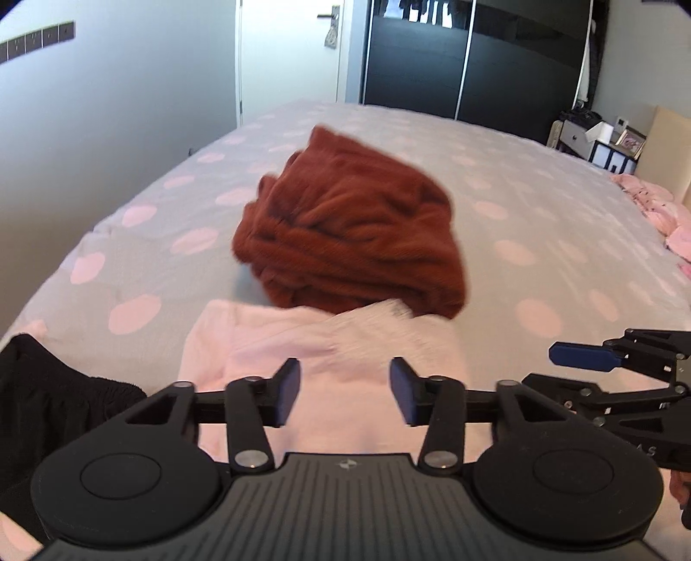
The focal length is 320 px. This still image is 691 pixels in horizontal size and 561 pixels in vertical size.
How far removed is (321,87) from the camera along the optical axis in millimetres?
2039

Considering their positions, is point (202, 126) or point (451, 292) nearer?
point (451, 292)

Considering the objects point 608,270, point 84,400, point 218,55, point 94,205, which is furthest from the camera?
point 218,55

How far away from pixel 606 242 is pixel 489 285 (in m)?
0.48

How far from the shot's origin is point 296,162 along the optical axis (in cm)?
32.9

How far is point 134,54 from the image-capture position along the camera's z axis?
0.98 metres

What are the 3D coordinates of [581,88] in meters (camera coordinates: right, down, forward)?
(1.769, -1.511, 1.593)

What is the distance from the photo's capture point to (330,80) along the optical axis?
78.21 inches

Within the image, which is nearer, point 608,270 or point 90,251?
point 90,251

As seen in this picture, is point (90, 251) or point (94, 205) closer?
point (90, 251)

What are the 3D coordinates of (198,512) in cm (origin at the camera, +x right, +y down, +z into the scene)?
(-2.6, 3.9, 4.1)

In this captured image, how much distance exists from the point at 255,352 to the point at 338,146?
26.4cm

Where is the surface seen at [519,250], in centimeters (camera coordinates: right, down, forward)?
(30.2, -6.4, 50.6)

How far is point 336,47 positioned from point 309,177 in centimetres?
217.6

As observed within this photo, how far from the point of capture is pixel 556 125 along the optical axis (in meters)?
1.73

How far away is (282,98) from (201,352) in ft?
7.99

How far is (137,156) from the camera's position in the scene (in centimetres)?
131.6

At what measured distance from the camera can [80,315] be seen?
0.32 metres

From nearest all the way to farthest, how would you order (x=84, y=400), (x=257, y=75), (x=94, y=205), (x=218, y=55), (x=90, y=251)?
(x=84, y=400)
(x=90, y=251)
(x=94, y=205)
(x=218, y=55)
(x=257, y=75)

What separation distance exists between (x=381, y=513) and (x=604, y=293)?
2.027 feet

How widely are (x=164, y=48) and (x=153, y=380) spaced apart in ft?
6.02

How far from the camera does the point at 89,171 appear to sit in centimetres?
101.6

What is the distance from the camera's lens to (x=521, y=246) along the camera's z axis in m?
0.52
